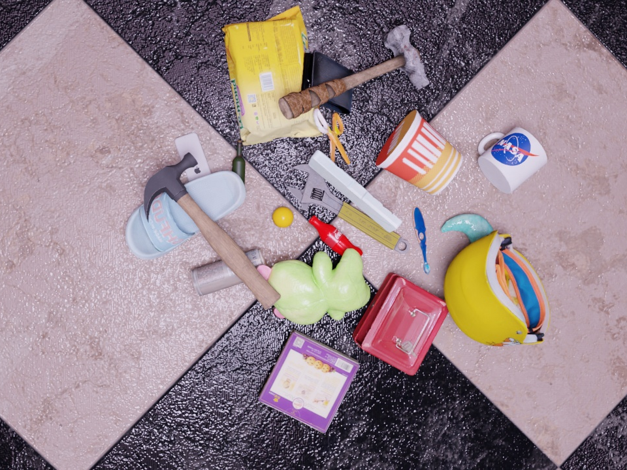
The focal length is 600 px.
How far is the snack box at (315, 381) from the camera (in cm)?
114.1
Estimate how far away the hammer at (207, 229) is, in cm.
105.3
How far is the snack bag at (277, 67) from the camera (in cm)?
112.1
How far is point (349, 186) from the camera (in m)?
1.078
